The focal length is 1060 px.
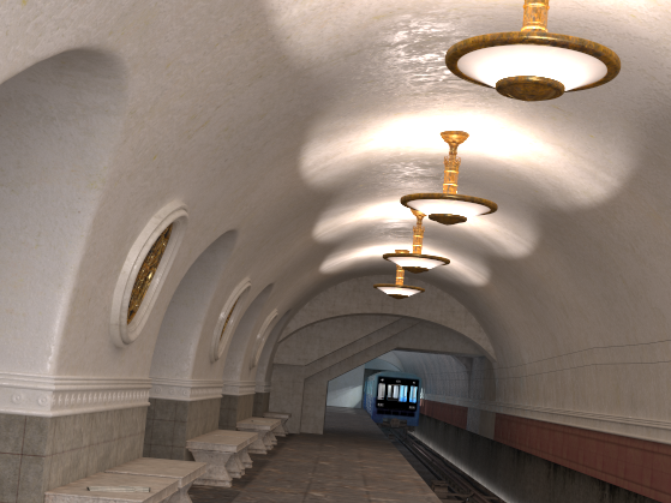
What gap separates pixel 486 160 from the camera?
1202cm

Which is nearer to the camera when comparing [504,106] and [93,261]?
[93,261]

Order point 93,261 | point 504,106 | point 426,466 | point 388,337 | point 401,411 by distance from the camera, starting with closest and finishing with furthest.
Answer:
point 93,261 < point 504,106 < point 388,337 < point 426,466 < point 401,411

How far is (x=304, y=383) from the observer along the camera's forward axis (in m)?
27.0

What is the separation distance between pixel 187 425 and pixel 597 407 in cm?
633

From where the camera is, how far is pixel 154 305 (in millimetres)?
8840

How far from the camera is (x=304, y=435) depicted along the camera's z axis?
85.5 feet

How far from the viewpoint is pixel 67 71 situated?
5669mm

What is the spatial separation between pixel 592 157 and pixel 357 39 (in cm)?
362

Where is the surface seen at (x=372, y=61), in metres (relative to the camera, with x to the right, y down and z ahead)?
(0.29, -1.47, 8.31)

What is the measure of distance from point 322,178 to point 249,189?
1954mm

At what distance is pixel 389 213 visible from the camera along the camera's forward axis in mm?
16125

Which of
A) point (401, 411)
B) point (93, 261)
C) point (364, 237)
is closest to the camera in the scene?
point (93, 261)

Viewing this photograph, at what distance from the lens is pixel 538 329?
62.2 ft

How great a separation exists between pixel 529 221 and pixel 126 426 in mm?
6964

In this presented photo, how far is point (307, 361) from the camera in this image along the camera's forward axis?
85.3 feet

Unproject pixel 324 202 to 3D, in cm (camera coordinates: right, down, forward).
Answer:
(-14, -62, 1363)

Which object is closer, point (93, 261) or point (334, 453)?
point (93, 261)

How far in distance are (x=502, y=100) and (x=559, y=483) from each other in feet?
33.9

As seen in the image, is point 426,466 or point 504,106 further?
point 426,466

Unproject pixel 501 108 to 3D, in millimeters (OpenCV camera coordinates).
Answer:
(1540, -1325, 9911)

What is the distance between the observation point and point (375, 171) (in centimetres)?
1271

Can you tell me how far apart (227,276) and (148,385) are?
10.5 feet
